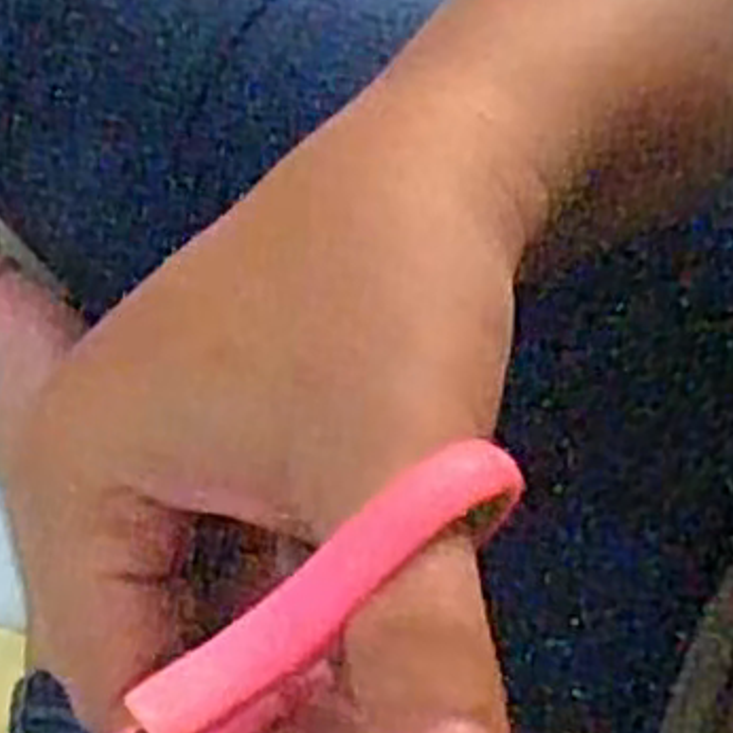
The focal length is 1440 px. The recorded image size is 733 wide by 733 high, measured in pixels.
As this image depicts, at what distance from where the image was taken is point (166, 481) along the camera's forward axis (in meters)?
0.203

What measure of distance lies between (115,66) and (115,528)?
11.03 inches

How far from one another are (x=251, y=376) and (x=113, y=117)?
28.2 centimetres

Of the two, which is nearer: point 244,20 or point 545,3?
point 545,3

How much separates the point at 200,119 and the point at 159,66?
0.021m

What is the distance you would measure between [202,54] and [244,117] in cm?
2.3

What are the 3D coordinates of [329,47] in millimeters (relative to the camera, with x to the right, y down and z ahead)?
(-12, -97, 438)

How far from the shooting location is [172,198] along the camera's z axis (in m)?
0.462

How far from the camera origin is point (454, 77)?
23.5cm

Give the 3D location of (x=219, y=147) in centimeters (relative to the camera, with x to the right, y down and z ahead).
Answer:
(-4.6, -6.9, 45.2)

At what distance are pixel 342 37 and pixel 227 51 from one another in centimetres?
3.5

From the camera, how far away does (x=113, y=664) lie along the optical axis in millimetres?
210

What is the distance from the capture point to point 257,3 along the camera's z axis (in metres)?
0.434

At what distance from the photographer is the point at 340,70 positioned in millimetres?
440

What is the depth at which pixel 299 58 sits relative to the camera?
1.437 ft

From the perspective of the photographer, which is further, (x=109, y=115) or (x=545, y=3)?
(x=109, y=115)

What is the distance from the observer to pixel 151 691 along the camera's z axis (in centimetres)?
17.2

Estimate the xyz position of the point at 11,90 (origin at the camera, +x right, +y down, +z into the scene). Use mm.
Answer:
(-119, -93, 474)

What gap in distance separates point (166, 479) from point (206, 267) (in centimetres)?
3.6

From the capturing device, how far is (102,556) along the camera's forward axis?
20.6cm
